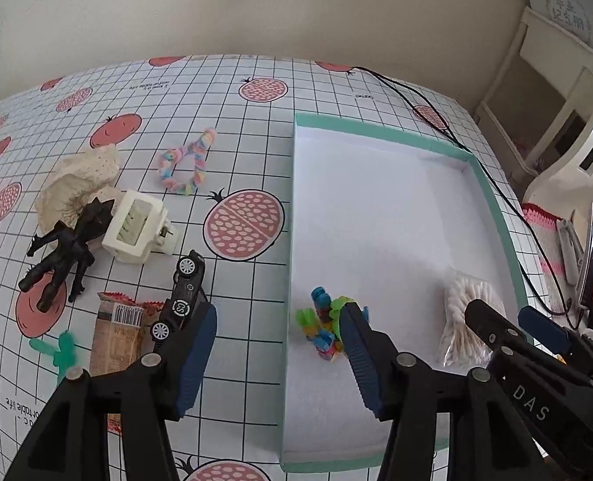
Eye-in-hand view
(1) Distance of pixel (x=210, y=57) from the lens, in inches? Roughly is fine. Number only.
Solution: 14
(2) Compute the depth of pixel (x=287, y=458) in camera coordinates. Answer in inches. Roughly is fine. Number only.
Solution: 5
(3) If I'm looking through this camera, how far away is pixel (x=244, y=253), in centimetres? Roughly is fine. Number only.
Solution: 20
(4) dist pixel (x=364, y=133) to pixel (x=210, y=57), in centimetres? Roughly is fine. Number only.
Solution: 30
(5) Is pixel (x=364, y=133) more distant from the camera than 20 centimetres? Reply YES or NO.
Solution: YES
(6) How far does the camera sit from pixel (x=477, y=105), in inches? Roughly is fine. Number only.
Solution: 18
